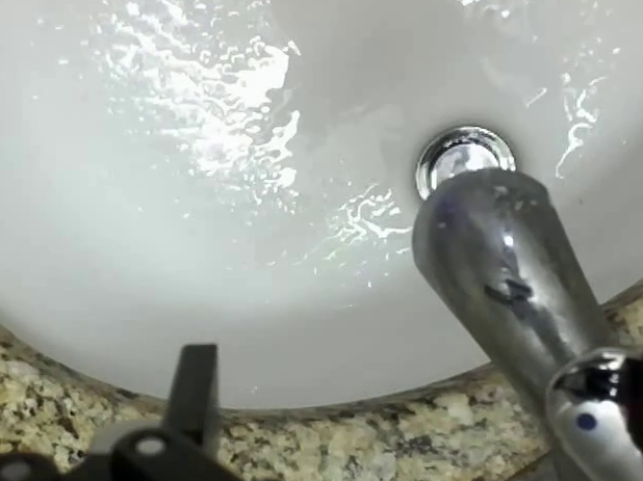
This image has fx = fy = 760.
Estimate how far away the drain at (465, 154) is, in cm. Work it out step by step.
Real size: about 3.2 cm
Edges: (416, 171), (504, 142)
Apparent size = sqrt((504 - 416)^2 + (171 - 142)^2) = 93 px
Distance = focal length * real size / apparent size = 760 * 3.2 / 93 = 26.2 cm
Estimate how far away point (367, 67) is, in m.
0.274
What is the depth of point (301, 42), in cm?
27.6
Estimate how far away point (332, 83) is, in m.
0.278
